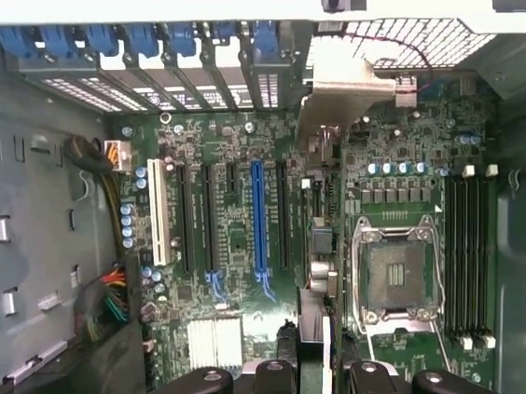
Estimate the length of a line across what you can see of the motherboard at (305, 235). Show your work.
Actual size ≈ 31.6 cm
Edge pixels: (124, 237), (494, 233)
Size in the image = √((494 - 124)² + (237 - 233)²) = 370 px
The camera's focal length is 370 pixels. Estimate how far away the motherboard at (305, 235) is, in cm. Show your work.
Distance from the camera = focal length · actual size / size in the image = 370 · 31.6 / 370 = 31.6 cm
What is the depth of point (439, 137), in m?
0.312
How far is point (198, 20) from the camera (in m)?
0.153
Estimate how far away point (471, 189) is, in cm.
31.1
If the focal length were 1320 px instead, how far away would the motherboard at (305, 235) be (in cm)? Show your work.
Distance from the camera = focal length · actual size / size in the image = 1320 · 31.6 / 370 = 112.7 cm
